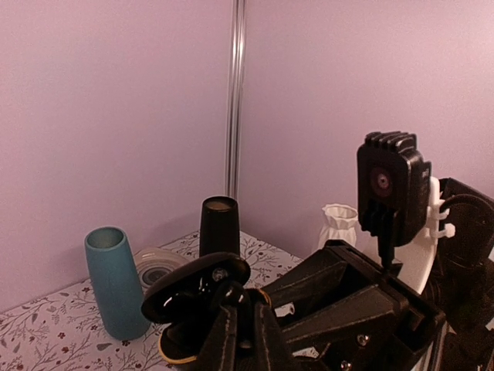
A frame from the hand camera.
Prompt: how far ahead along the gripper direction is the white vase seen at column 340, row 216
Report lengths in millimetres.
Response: 339

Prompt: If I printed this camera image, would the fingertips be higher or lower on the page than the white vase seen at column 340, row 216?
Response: lower

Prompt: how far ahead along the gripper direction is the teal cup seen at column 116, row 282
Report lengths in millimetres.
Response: 195

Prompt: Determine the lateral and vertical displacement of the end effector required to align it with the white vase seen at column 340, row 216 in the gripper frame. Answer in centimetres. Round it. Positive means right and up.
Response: (+18, -18)

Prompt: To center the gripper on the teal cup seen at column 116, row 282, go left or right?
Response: left

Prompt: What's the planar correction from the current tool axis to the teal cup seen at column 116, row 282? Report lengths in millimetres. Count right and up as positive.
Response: (-204, -211)

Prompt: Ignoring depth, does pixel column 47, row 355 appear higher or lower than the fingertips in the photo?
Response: lower

